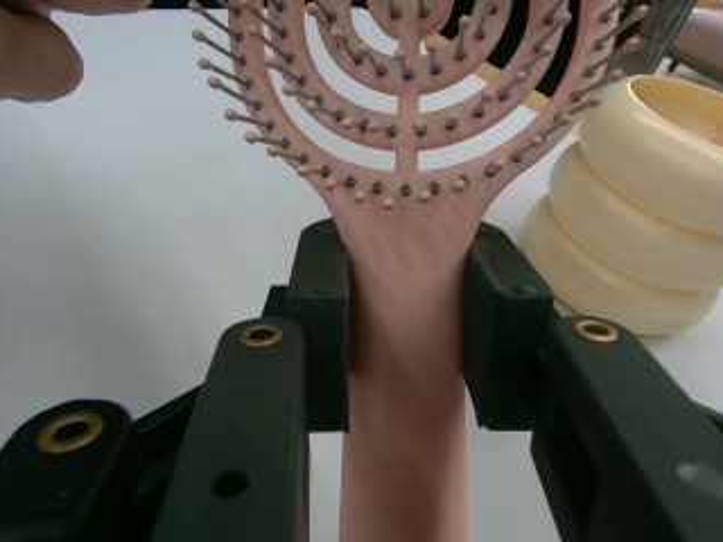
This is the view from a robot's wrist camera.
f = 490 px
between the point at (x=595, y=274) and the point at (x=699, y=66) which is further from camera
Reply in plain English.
The point at (x=699, y=66) lies farther out.
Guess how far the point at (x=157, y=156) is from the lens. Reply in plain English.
The depth is 0.277 m.
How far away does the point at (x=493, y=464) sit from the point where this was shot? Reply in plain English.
I'd say 0.183 m.
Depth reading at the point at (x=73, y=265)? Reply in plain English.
About 0.210 m.
